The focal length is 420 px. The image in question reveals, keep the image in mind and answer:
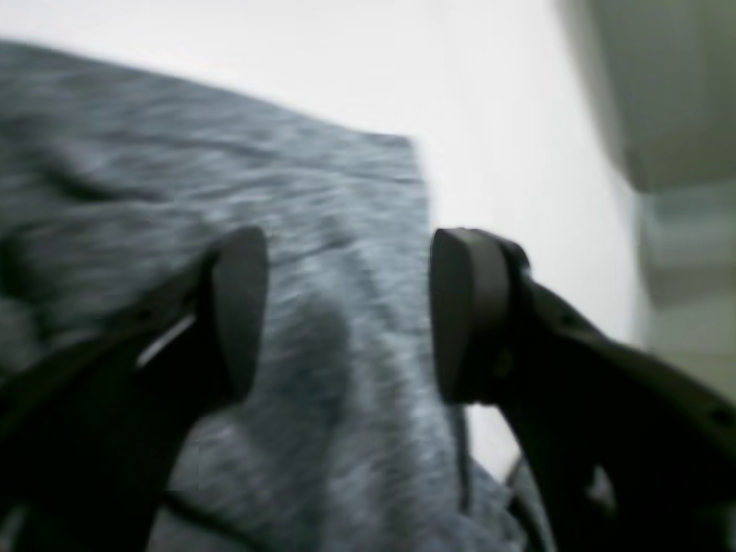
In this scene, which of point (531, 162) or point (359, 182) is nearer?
point (359, 182)

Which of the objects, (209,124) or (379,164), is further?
(379,164)

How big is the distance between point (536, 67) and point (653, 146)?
1.144 feet

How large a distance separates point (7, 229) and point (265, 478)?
95mm

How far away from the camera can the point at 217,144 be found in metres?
0.131

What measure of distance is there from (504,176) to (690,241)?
0.601m

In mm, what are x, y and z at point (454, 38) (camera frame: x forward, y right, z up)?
(259, 53, 146)

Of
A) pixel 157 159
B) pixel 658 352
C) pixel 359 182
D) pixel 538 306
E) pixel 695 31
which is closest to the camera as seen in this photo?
pixel 538 306

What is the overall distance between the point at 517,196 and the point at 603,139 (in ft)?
0.936

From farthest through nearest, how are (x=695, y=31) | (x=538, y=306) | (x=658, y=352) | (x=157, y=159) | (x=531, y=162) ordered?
(x=658, y=352)
(x=695, y=31)
(x=531, y=162)
(x=157, y=159)
(x=538, y=306)

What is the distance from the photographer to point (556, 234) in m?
0.362

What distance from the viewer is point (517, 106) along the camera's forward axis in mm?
323

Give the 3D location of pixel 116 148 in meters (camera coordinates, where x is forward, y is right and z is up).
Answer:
(0.110, -0.068, 0.034)

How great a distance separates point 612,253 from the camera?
499 millimetres

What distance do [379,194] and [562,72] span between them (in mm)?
336

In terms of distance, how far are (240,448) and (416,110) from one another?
182 millimetres

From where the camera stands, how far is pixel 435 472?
183 millimetres

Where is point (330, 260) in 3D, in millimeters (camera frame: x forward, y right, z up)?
(159, -15, 6)

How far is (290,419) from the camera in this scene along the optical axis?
13.8cm

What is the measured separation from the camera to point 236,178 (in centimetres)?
13.5

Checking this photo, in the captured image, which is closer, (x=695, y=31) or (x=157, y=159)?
(x=157, y=159)

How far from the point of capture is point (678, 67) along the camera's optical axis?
1.673ft

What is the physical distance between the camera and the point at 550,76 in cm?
38.7
